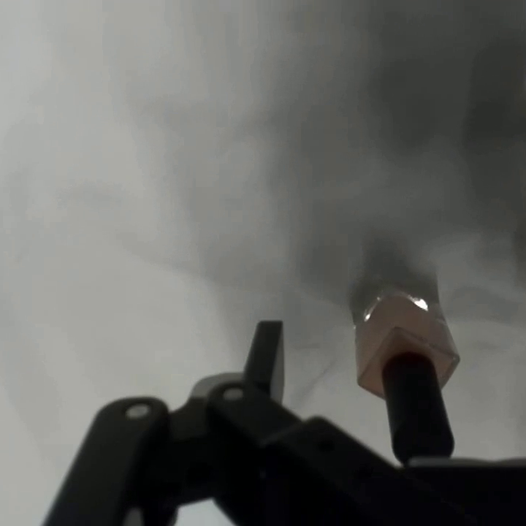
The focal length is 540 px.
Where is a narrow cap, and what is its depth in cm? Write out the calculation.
Position in the image: (418, 409)
Opposite edges: (387, 411), (443, 402)
Size in pixels = √((443 − 387)² + (411 − 402)²) = 57 px
Physical size ≈ 1.7 cm
Depth = focal length × physical size ÷ size in pixels = 540 × 1.7 ÷ 57 = 16.1 cm
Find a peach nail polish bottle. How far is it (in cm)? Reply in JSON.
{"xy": [402, 345], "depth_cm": 18.0}
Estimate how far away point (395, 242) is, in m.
0.204
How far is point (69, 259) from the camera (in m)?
0.212
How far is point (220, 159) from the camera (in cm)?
19.3
